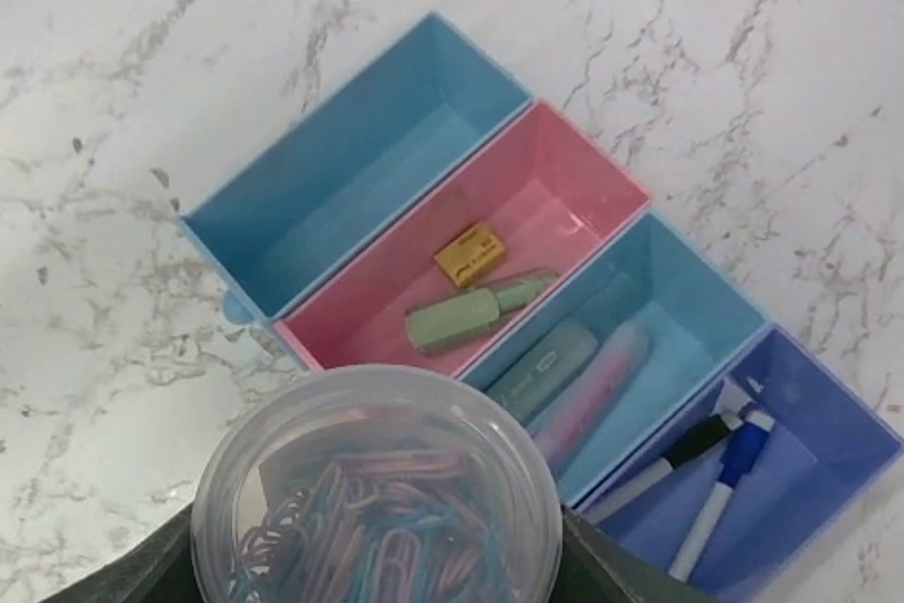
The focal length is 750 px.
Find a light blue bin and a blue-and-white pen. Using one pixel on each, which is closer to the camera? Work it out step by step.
Light blue bin: at (323, 191), depth ≈ 42.0 cm
Blue-and-white pen: at (745, 444), depth ≈ 36.4 cm
Compare the depths: 36.4 < 42.0
Closer to the camera: blue-and-white pen
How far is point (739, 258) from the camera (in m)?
0.40
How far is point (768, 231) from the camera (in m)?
0.40
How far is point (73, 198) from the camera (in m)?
0.45
